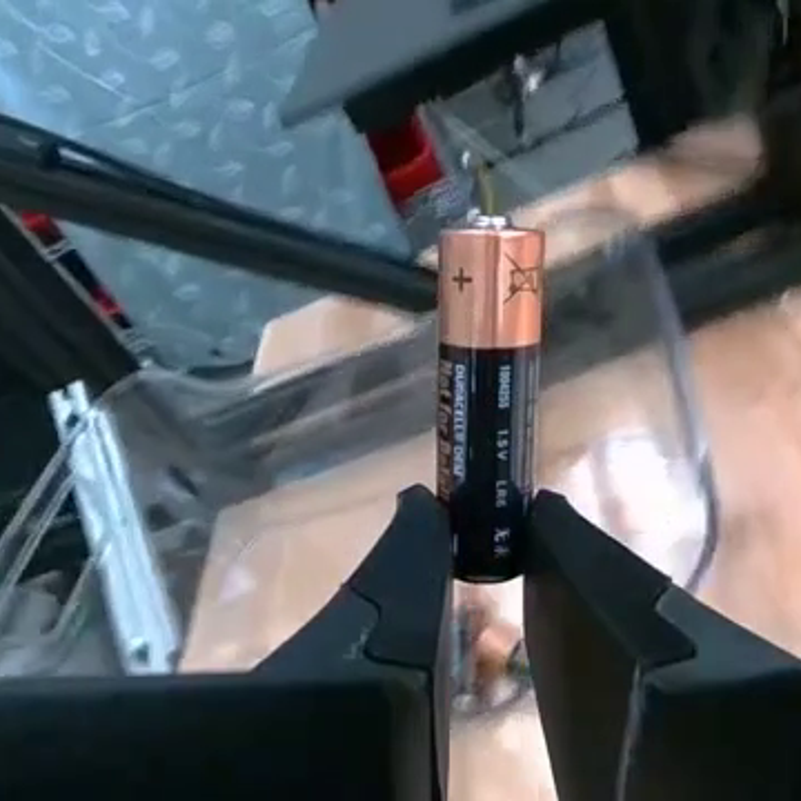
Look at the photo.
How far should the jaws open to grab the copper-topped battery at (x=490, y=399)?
13 mm

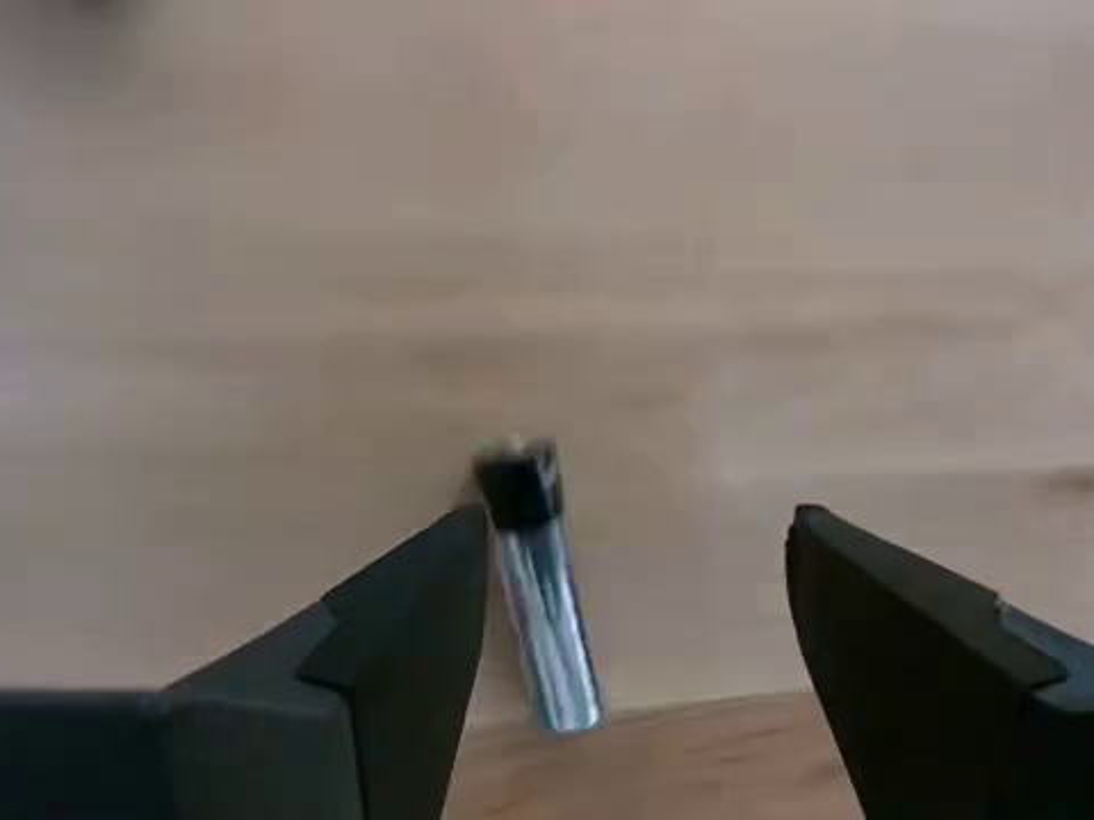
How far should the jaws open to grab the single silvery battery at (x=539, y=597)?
12 mm

